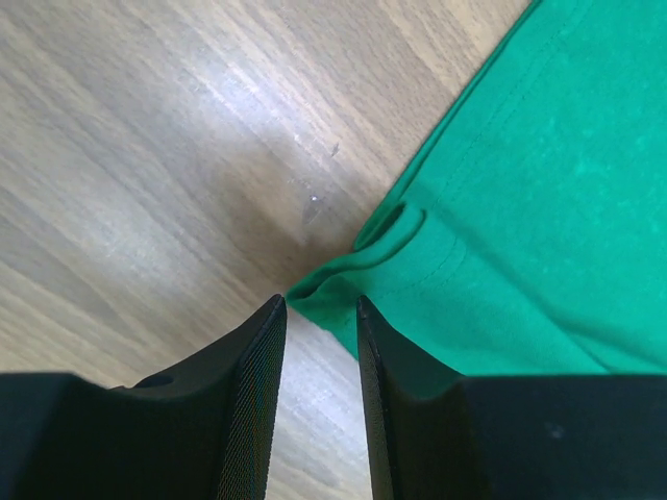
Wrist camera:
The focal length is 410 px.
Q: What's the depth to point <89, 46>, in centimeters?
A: 13.4
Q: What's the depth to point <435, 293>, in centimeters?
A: 17.4
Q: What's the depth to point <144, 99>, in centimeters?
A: 14.0
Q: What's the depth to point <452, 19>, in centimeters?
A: 15.6
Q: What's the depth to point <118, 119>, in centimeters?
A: 14.0
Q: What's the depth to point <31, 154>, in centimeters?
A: 13.7
